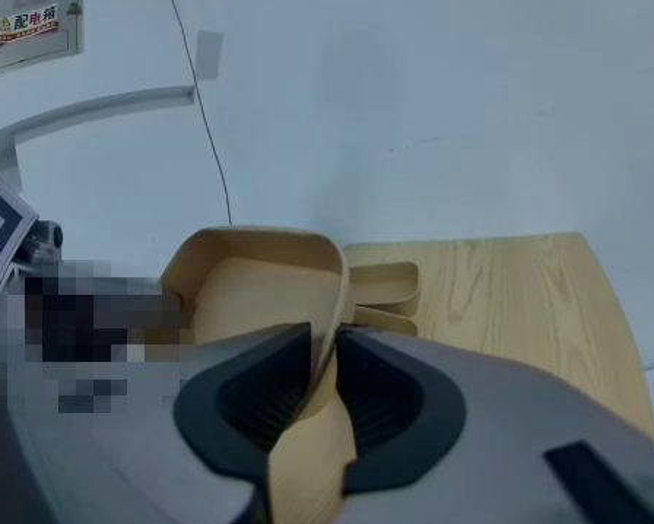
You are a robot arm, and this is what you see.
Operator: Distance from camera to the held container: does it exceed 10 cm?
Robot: yes
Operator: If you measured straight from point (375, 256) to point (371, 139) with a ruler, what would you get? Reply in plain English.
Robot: 29.3 cm
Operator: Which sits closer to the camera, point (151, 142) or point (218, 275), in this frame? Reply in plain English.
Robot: It's point (218, 275).
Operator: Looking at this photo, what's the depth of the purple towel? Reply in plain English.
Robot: I can't find the purple towel in this picture.
